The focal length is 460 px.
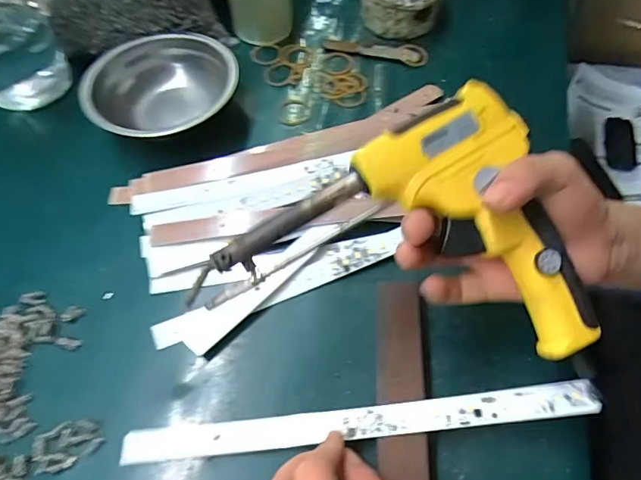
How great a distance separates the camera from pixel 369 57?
0.47 m

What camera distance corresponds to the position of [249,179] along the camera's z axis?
0.38 meters

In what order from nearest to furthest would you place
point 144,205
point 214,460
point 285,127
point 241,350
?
1. point 214,460
2. point 241,350
3. point 144,205
4. point 285,127

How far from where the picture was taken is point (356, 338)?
0.32 metres

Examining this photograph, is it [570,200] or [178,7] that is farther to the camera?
[178,7]

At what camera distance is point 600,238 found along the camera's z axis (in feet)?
0.81

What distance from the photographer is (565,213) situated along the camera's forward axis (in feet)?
0.79

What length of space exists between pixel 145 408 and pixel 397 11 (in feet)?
1.35

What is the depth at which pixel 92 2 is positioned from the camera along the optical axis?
0.44m

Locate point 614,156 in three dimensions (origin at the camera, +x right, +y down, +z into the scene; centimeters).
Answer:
(54.4, -15.4, 81.5)

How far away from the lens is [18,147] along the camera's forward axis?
0.46 m

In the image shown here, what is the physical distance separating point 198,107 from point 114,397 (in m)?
0.28

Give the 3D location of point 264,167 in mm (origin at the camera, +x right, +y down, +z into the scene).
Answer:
(-44, -59, 383)

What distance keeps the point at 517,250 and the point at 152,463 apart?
0.25m

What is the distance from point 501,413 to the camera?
0.850ft

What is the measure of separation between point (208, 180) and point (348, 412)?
0.21 m

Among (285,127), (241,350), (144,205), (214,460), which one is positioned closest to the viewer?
(214,460)

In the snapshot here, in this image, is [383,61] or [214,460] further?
[383,61]

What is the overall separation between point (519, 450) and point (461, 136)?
7.55 inches

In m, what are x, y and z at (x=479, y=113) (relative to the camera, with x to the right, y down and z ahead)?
(0.084, -0.065, 0.236)

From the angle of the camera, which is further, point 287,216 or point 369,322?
point 369,322

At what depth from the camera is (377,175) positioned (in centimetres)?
23.2

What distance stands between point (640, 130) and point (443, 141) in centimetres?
82.2
